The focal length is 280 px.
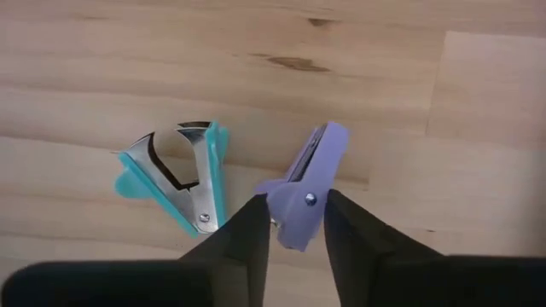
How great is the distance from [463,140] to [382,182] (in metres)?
0.04

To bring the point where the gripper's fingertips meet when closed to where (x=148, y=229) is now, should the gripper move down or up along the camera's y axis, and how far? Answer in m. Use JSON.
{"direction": "down", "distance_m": 0.021}

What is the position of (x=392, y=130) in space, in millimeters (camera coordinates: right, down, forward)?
(57, -12, 129)

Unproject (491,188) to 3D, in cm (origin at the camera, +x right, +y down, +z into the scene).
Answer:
(10.6, 1.6, 13.1)

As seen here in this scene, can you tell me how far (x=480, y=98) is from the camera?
0.12 metres

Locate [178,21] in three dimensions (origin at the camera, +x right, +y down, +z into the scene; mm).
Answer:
(-42, -62, 126)

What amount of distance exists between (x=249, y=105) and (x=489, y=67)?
108 millimetres

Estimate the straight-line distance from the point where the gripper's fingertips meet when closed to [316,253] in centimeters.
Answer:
4.9

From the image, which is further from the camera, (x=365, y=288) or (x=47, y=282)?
(x=365, y=288)

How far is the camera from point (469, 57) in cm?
12.0

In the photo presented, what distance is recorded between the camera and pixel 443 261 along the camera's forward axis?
1.68 inches

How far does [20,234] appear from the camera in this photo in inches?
6.08

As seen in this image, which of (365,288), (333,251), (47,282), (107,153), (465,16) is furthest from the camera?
(107,153)

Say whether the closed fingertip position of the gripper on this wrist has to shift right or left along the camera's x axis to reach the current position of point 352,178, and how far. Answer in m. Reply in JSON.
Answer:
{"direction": "right", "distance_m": 0.030}

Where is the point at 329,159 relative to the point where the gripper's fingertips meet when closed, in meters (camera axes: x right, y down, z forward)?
(0.013, -0.017, 0.002)

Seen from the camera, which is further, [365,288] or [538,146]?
[538,146]

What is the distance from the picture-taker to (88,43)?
13.1 cm

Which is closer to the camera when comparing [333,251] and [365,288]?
[365,288]

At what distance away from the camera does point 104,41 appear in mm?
130

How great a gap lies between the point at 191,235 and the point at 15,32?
5.16 inches

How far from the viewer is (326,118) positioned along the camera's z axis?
130 millimetres

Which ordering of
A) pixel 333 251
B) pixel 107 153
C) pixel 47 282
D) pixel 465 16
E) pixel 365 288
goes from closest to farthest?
pixel 47 282, pixel 365 288, pixel 333 251, pixel 465 16, pixel 107 153

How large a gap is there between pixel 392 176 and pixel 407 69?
0.164 ft

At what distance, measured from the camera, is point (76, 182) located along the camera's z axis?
14.6 centimetres

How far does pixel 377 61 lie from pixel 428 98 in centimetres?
2.9

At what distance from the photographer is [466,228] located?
13.5 centimetres

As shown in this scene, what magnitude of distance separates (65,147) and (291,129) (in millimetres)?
117
